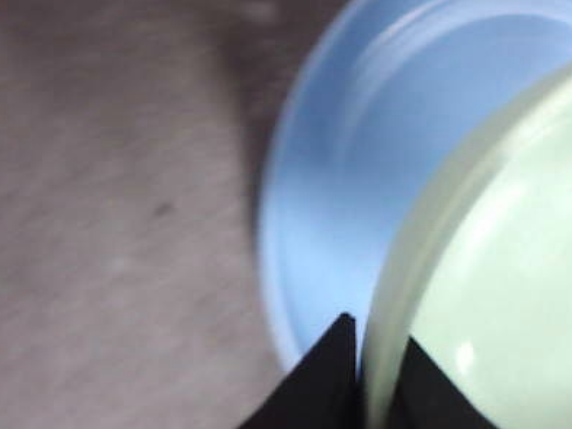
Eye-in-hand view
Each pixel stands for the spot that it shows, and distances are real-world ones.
Query: how far the spot at (223, 396) from the spot at (377, 215)
Result: 7.9 centimetres.
Query: If I'm looking through this camera, how far away is the spot at (261, 79)?
Result: 21.6 centimetres.
Query: Depth-wise, which is further back, the spot at (409, 13) or the spot at (472, 351)?
Result: The spot at (409, 13).
Query: Find the distance between the spot at (377, 215) and the camera.
Result: 22.3 centimetres.
Query: What depth does the camera see the spot at (223, 396) at?
Result: 23.1 centimetres.
Query: Give an estimate of the distance between the spot at (38, 70) and the spot at (261, 131).
Result: 6.8 centimetres.
Query: I want to know how far the spot at (261, 79) is from the spot at (472, 351).
Result: 11.3 centimetres.
Query: How far does the camera sit from the spot at (261, 131)?
Result: 21.8 centimetres.
